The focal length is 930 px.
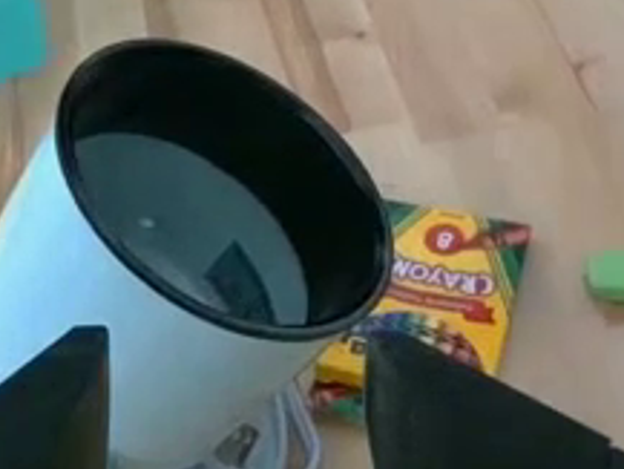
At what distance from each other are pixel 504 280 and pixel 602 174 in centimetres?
10.0

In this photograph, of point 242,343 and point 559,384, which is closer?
point 242,343

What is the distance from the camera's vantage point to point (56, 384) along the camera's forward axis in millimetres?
86

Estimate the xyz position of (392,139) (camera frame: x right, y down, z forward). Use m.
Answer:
(0.042, -0.054, 0.536)

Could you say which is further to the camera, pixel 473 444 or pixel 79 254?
pixel 79 254

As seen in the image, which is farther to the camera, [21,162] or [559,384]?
[21,162]

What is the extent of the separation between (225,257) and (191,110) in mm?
57

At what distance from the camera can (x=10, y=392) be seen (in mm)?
84

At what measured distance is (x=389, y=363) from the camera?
0.328 feet

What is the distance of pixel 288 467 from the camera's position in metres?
0.42

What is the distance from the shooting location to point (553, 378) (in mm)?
444

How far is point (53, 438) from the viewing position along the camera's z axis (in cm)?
7.5

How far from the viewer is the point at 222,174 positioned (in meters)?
0.34

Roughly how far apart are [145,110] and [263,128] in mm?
42

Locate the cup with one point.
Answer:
[188, 266]

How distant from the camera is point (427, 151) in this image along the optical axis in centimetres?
53.0

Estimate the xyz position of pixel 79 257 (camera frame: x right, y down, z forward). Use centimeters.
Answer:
(-6.7, 0.7, 26.1)

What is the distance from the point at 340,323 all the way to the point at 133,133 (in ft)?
0.34
